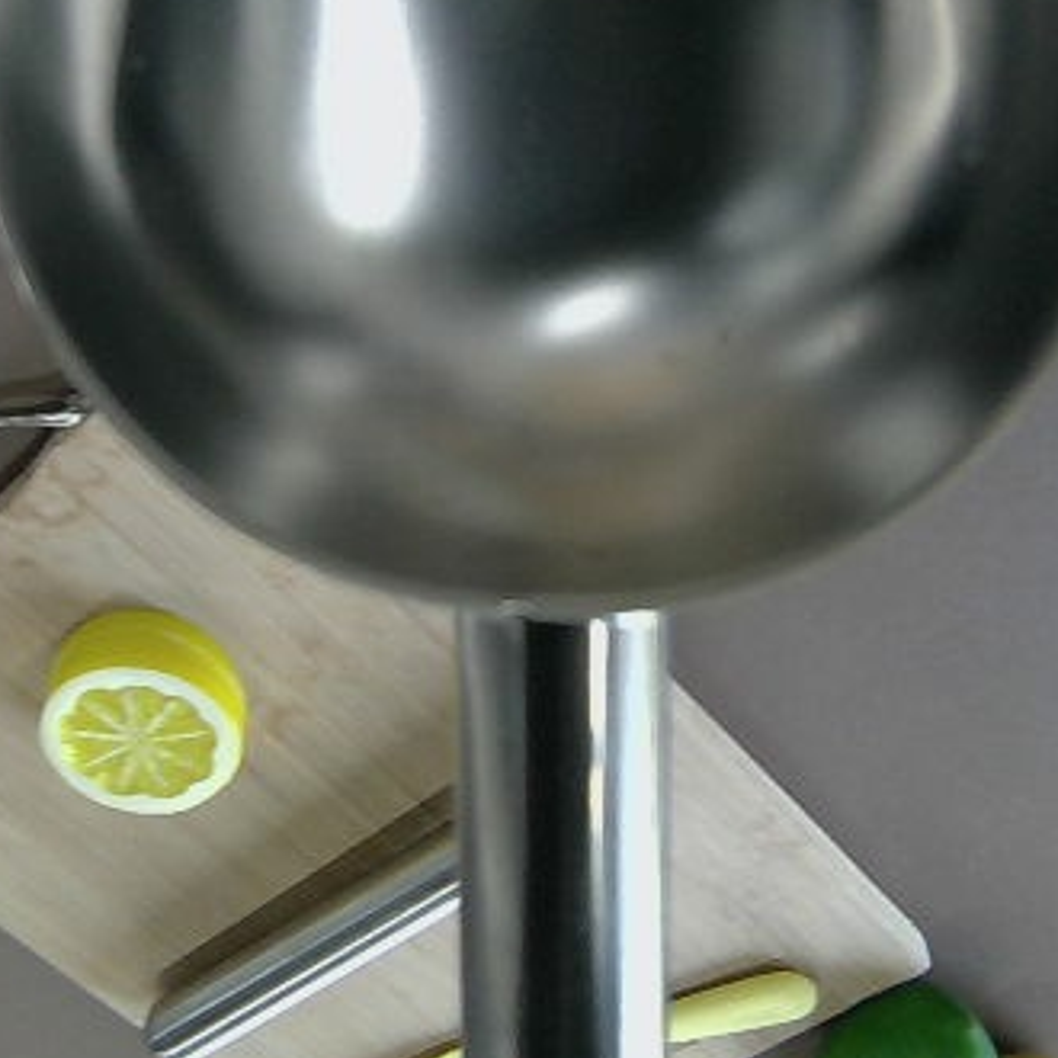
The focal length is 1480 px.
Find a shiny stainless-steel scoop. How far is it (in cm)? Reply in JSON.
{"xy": [553, 52], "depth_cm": 11.8}
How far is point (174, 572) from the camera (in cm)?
42.9
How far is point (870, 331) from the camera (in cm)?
12.3
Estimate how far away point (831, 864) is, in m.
0.49
